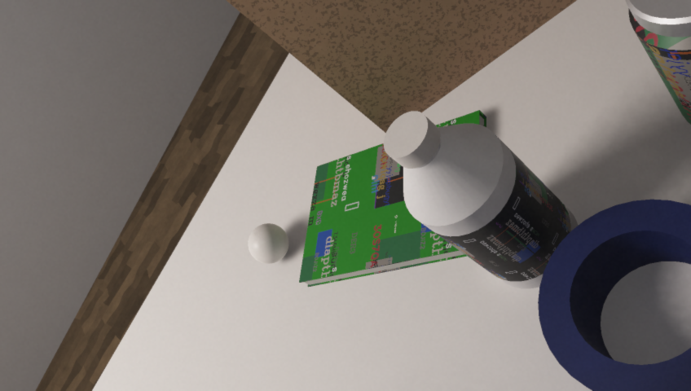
| the bottle at column 478, row 196 or the ball at column 268, row 243 nearer camera | bottle |
| distance between the ball at column 268, row 243 and the surface at column 188, row 328 (cm) | 15.8 |
| the surface at column 188, row 328 camera distance (cm) | 68.2 |
| the surface at column 470, row 211 depth from viewpoint (cm) | 36.1 |
| nearer the camera, the surface at column 548, row 19 or the surface at column 195, row 191 | surface at column 548, row 19 |
